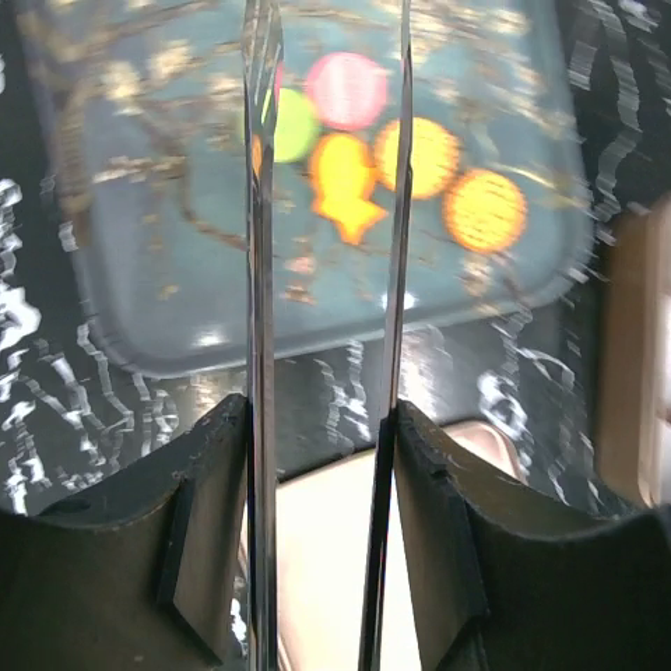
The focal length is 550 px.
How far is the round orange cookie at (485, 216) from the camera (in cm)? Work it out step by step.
True size: about 4.9 cm
Endpoints: (485, 171), (485, 252)
Size in pixels = 252 - 171 = 81 px
Depth = focal length * true size / size in pixels = 550 * 4.9 / 81 = 33.3 cm
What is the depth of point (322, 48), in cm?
33.3
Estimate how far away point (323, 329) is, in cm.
34.1
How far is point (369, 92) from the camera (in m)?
0.330
